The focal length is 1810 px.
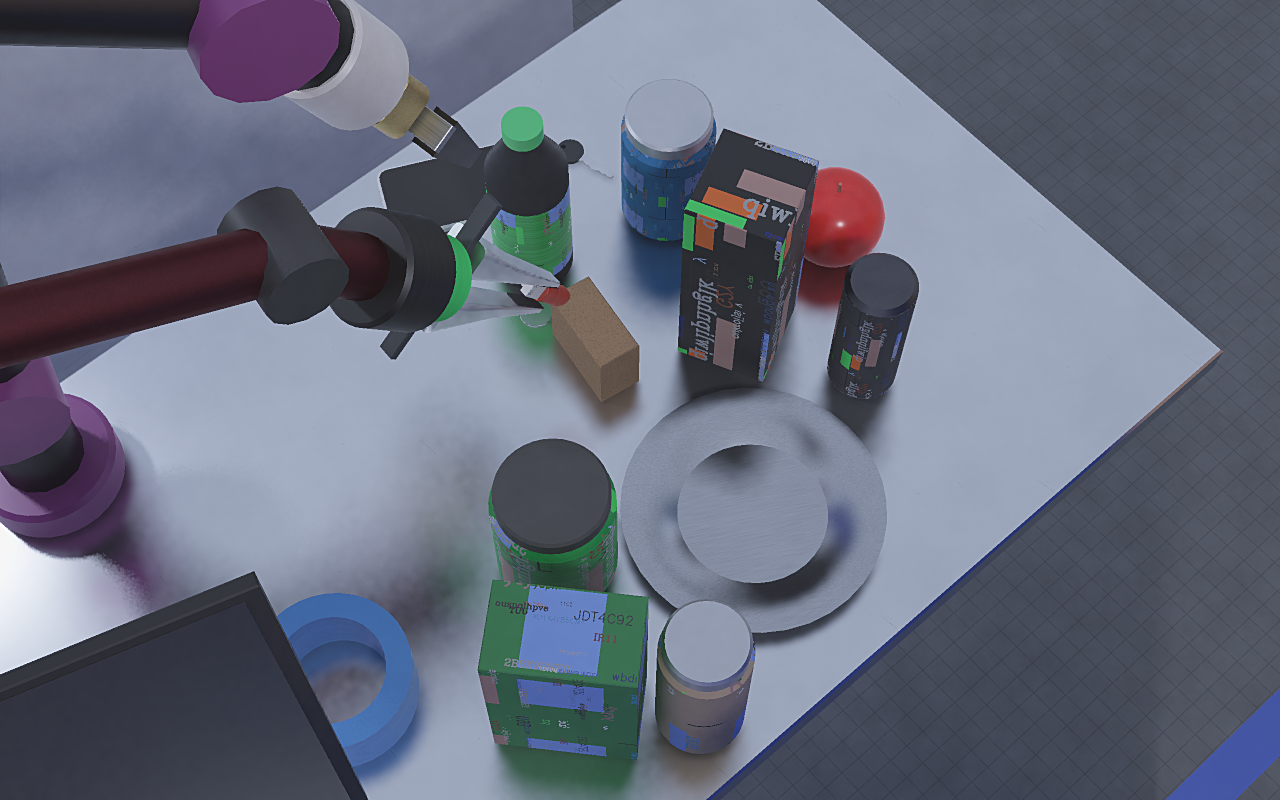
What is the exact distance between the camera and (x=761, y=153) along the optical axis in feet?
4.08

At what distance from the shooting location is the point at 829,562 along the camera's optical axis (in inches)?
51.58

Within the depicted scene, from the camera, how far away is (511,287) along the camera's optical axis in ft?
4.67

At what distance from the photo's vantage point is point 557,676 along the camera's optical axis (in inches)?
43.80

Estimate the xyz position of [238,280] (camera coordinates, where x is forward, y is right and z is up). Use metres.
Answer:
(1.004, -0.223, 0.066)

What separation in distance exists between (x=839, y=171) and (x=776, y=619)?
35.5 centimetres

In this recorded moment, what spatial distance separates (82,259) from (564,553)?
2.406ft

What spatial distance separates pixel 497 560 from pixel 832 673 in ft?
0.82

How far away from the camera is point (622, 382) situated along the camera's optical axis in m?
1.37

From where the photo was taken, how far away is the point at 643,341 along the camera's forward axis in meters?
1.40

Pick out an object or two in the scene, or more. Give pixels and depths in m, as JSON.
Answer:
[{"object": "box", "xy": [744, 252], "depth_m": 1.238}]

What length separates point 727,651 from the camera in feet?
3.72

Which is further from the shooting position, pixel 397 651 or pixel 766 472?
pixel 766 472

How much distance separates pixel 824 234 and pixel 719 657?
391mm

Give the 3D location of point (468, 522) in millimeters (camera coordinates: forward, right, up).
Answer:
(1333, -127, -90)

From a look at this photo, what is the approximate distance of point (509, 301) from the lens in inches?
48.63

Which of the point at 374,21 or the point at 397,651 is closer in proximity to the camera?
the point at 374,21
